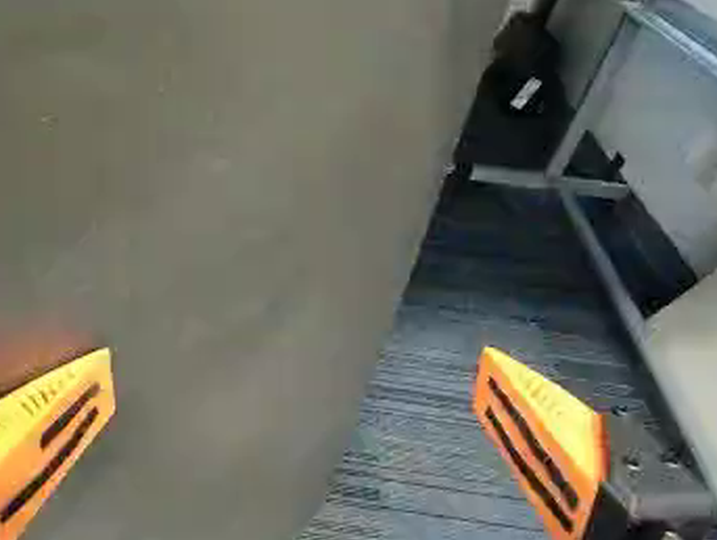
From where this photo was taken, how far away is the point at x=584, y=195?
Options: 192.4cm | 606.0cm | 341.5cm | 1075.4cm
192.4cm
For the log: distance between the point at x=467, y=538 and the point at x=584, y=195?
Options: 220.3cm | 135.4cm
135.4cm
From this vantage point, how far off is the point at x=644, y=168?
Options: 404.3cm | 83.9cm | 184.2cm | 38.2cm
184.2cm
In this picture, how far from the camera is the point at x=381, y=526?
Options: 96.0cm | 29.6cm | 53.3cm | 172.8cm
96.0cm
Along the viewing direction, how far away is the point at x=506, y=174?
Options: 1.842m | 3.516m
1.842m
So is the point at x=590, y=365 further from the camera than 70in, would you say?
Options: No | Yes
No
